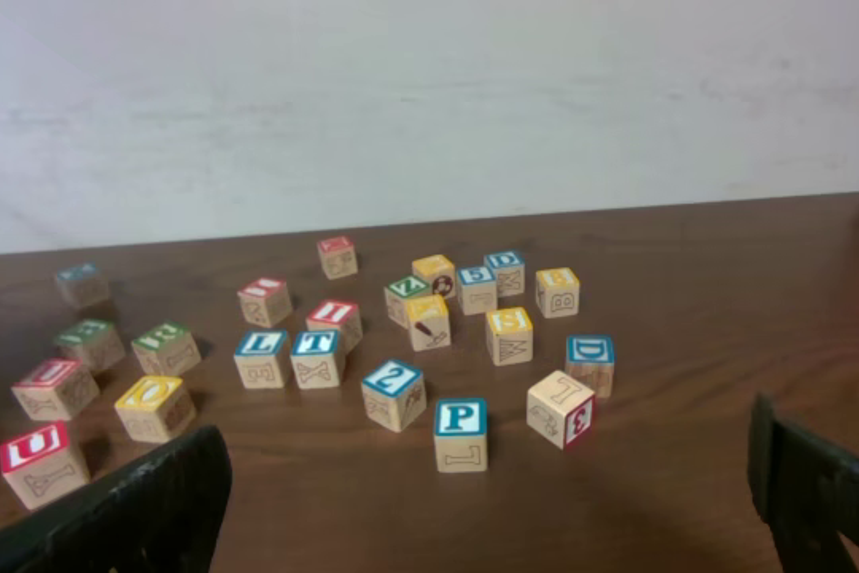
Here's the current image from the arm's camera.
What is the distance that the fingertips are from the red-faced cube at pixel (56,389)?
374mm

How far are the gripper fingertips from the pale wooden cube at pixel (392,387)?
239mm

